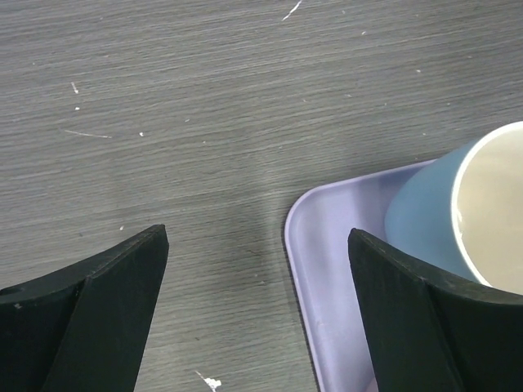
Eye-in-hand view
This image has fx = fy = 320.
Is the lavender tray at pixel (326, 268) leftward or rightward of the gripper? right
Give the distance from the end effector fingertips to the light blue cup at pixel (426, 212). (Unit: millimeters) 84
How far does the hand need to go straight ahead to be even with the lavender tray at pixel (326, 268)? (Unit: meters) 0.024
